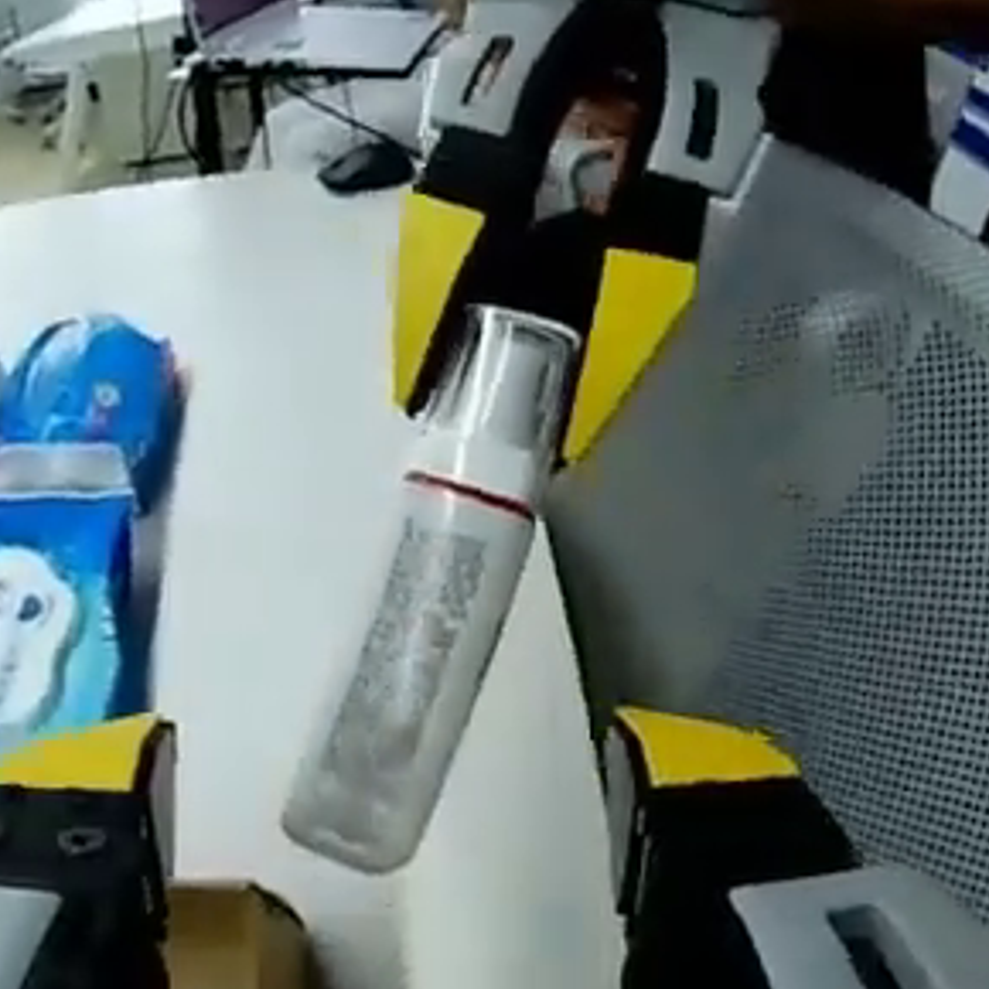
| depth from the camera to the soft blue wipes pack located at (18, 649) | 0.28 m |
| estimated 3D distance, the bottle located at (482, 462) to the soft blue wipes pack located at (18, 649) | 0.25 m |
